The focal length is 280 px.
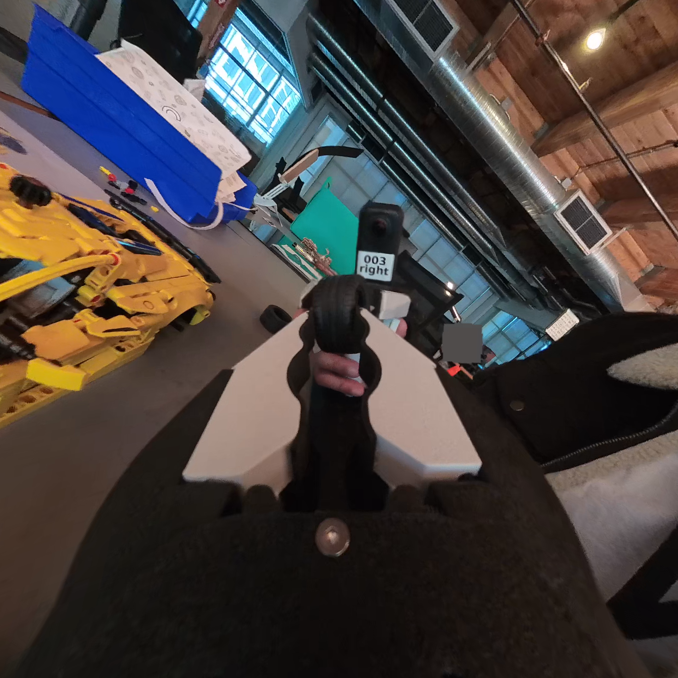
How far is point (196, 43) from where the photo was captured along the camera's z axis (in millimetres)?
1204

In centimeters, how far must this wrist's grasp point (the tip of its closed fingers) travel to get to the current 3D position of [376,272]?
17.9

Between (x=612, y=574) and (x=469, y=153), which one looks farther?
(x=469, y=153)

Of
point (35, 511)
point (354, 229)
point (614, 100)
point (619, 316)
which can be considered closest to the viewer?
point (35, 511)

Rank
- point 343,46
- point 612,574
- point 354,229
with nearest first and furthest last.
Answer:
point 612,574, point 354,229, point 343,46

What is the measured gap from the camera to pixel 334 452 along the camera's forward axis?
23.9cm

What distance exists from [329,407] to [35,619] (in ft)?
0.73

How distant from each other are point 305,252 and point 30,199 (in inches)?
41.30

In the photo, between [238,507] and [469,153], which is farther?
[469,153]

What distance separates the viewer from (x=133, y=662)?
0.04 metres

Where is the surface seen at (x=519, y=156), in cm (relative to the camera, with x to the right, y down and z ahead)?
(193.5, -195.8, 305.4)

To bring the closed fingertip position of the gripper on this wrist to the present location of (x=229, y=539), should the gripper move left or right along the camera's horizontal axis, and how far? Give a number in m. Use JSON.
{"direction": "left", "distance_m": 0.019}

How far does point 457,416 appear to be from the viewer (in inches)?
3.06

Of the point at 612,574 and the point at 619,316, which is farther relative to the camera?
the point at 619,316

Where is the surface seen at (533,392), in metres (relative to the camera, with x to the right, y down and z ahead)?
(0.234, 0.065, 0.343)

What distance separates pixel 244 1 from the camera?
439.3cm

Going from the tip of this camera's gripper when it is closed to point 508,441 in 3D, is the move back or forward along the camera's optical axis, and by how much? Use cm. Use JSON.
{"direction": "back", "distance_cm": 8.1}

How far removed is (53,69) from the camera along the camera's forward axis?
38.3cm

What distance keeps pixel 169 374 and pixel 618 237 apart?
17.800 ft

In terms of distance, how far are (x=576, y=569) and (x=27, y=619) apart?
0.16m

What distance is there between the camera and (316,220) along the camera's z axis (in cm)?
137.2

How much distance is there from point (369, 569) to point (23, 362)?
0.474 feet

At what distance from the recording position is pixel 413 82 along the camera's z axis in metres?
4.34

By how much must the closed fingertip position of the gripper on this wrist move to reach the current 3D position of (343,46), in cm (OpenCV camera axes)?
(7.4, -452.0, 425.6)

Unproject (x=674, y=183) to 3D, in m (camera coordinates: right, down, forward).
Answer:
(3.380, -1.570, 2.864)

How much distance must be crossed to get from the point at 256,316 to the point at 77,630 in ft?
1.16

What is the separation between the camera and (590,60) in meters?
2.56
